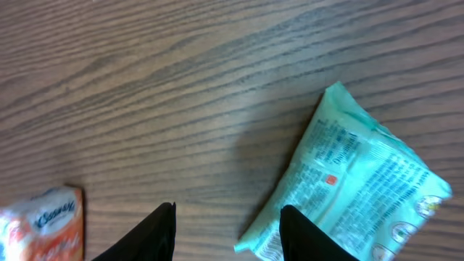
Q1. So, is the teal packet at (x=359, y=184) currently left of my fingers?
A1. No

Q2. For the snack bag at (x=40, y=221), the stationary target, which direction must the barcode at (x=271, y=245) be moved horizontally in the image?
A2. left

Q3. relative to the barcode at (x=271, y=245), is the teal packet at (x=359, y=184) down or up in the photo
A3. up

